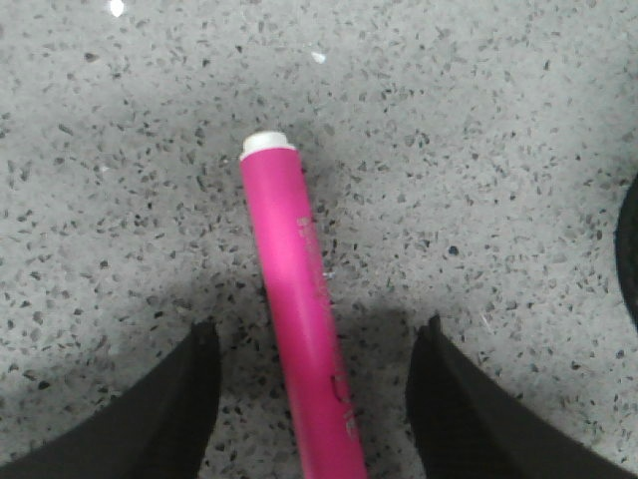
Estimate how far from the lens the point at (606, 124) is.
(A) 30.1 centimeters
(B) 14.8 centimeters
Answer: B
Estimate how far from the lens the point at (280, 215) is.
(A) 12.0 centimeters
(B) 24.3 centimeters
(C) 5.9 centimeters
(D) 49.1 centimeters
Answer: A
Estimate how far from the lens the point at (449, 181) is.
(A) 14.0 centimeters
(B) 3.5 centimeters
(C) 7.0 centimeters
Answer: A
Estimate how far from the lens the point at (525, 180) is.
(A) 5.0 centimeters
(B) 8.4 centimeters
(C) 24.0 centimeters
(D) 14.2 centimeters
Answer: D
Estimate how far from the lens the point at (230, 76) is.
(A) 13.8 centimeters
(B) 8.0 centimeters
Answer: A
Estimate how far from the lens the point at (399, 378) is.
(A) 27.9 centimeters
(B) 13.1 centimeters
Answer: B
